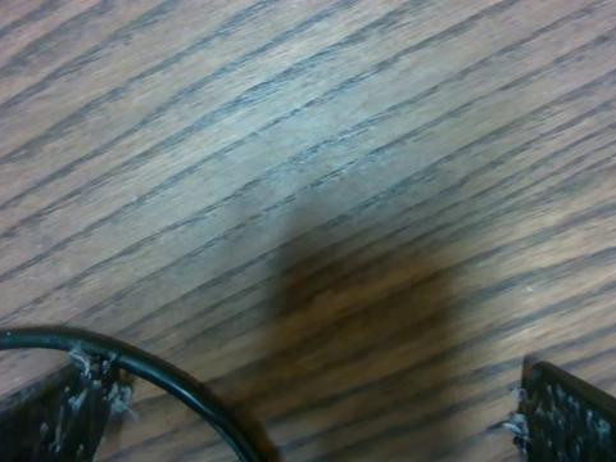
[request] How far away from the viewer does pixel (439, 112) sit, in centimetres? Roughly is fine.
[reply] 10 cm
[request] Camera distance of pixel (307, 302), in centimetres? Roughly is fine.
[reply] 10 cm
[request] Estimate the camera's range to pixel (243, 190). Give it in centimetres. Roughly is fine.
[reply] 10 cm
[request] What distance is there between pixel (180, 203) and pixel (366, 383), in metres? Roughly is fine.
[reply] 0.06 m
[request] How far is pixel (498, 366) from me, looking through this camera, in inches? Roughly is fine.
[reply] 4 in
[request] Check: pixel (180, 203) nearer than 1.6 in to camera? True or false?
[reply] false
